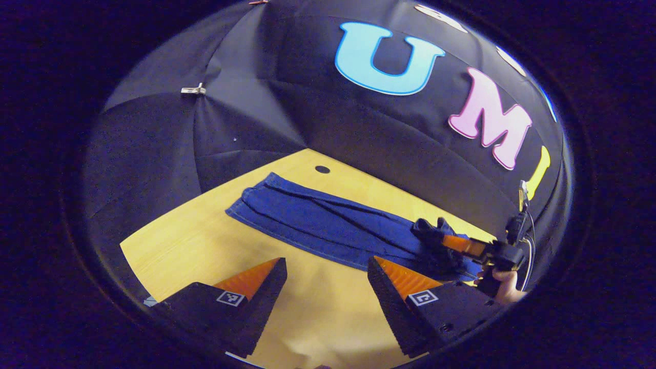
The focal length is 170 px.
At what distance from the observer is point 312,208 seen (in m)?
0.37

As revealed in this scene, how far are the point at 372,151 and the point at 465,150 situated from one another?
34.2cm

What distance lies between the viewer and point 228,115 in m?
0.50

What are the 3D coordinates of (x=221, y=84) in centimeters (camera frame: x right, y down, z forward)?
(-39.9, -44.3, 40.1)

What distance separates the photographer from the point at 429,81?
305 millimetres

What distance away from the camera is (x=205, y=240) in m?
0.20

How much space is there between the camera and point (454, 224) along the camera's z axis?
0.51m

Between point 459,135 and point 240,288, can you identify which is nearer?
point 240,288

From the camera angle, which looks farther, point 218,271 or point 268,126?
point 268,126

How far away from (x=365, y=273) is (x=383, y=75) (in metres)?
0.56

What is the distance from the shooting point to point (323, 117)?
54.9 centimetres

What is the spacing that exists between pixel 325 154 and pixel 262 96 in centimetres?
39.5

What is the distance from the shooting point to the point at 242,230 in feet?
0.82

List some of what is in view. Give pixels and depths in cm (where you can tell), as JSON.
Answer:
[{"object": "table", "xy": [205, 246], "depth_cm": 19.0}, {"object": "waist", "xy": [435, 241]}, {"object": "jeans", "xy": [328, 225], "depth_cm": 33.2}, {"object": "cuffs", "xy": [251, 203], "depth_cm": 31.0}]

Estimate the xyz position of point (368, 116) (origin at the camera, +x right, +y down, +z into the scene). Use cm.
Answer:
(13.4, -26.1, 47.5)

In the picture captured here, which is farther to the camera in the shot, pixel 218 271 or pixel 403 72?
pixel 403 72

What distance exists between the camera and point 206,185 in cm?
55.1

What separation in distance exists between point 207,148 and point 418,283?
73.7 cm
